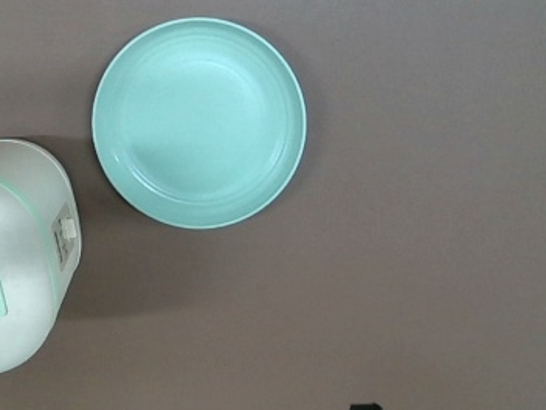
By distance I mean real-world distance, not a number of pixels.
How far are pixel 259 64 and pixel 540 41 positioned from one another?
0.27m

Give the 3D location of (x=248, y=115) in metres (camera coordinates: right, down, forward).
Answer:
(-0.024, -0.085, 0.570)

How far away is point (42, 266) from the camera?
43.4 centimetres

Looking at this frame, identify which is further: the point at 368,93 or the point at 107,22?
the point at 368,93

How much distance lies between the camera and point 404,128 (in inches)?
23.47

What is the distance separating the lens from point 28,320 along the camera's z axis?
1.410 feet

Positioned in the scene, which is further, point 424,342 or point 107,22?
point 424,342

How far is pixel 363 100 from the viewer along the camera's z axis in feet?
1.91

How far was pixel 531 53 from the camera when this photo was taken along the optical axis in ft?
1.92

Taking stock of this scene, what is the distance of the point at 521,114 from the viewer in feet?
1.98

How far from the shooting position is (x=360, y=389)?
2.260 feet

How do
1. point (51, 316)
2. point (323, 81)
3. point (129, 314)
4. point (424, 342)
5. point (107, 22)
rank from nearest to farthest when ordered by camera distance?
point (51, 316) → point (107, 22) → point (323, 81) → point (129, 314) → point (424, 342)

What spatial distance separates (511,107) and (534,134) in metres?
0.04

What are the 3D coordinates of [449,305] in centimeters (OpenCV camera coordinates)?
(18.7, 10.7, 66.5)

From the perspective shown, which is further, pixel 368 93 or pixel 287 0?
pixel 368 93

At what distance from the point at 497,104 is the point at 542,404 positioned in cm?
36.0

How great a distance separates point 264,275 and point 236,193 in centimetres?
10.0

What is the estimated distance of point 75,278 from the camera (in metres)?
0.61

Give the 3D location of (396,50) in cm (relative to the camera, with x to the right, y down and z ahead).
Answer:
(11.4, -14.5, 57.1)

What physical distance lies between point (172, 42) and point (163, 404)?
1.308 feet

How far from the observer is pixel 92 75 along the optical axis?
54.7cm

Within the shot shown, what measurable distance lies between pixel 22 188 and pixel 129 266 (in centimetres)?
19.1

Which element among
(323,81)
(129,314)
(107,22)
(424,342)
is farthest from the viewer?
(424,342)
